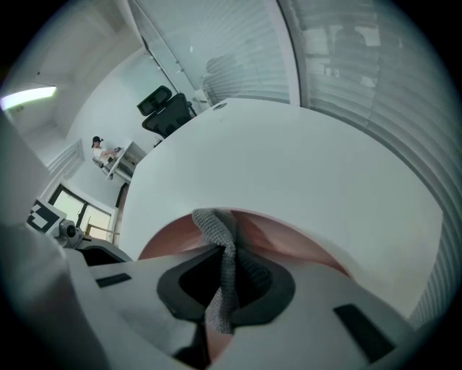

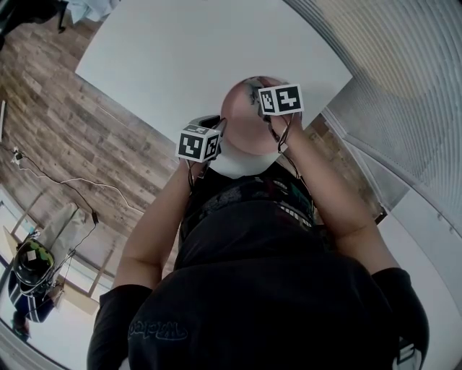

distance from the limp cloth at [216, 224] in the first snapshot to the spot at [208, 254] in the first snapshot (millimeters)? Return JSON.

{"result_mm": 29}

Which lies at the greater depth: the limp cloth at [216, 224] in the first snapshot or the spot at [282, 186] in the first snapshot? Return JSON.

{"result": "spot at [282, 186] in the first snapshot"}

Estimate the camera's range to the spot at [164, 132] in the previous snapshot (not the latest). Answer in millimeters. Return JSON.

{"result_mm": 1073}

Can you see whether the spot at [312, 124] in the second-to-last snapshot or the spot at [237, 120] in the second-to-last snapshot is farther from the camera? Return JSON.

{"result": "spot at [237, 120] in the second-to-last snapshot"}

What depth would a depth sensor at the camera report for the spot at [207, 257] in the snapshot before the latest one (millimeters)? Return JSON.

{"result_mm": 78}

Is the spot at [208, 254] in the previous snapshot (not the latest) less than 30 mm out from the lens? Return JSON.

{"result": false}

